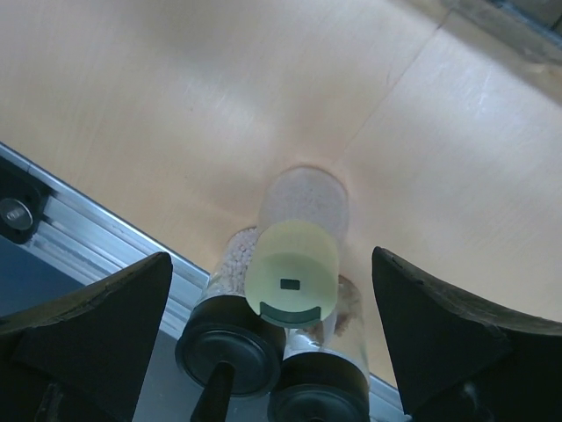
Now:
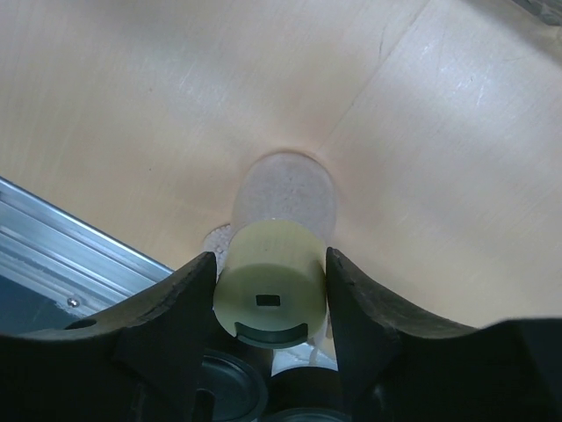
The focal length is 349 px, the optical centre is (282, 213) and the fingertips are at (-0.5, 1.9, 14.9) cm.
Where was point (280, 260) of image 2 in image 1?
[303, 251]
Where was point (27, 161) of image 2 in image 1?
[83, 166]
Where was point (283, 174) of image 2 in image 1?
[304, 185]
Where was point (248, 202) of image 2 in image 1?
[272, 208]
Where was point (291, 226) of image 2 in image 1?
[312, 226]
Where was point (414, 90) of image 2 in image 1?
[419, 114]
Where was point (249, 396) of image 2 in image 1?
[264, 370]
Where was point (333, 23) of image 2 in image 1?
[347, 57]
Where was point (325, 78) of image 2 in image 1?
[340, 103]
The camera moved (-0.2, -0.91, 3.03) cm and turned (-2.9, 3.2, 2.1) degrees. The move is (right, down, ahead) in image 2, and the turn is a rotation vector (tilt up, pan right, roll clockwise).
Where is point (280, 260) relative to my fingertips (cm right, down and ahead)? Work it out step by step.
Same point in image 1: (303, 251)
Lens distortion: small
Corrected for the turn = (303, 251) rotated by (2.9, -3.2, -2.1) degrees = (284, 233)
Disparity in y = 233 - 260 = -27 px
Pixels from centre = 233 - 213 = 20 px
Depth = (focal length * move down - pixels from centre * move ahead) / disparity = (349 * (-0.91) - 20 * 3.03) / (-27) = (-317.59 - 60.6) / (-27) = -378.19 / (-27) = 14.0 cm
Right of the camera = (x - centre x) * depth / focal length = (280 - 282) * 14.0 / 349 = -0.1 cm
Down from the camera = (y - centre y) * depth / focal length = (260 - 213) * 14.0 / 349 = 1.9 cm
From the fingertips = (right, down, depth) - fingertips = (-0.1, 1.9, 14.0) - (-0.5, 1.9, 14.9) = (0.4, 0.0, -0.9) cm
Between the fingers? yes
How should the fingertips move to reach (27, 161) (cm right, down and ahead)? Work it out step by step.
Same point in image 1: (83, 166)
Lens distortion: small
Corrected for the turn = (83, 166) rotated by (2.9, -3.2, -2.1) degrees = (53, 154)
Disparity in x = 53 - 27 = 26 px
Pixels from centre = 53 - 282 = -229 px
Depth = (focal length * move right - pixels from centre * move ahead) / disparity = (349 * (-0.2) - (-229) * 3.03) / 26 = (-69.8 - (-693.87)) / 26 = 624.07 / 26 = 24.0 cm
Right of the camera ~ -17.9 cm
Down from the camera ~ -3.6 cm
From the fingertips = (right, down, depth) - fingertips = (-17.9, -3.6, 24.0) - (-0.5, 1.9, 14.9) = (-17.4, -5.5, 9.1) cm
Between the fingers? no
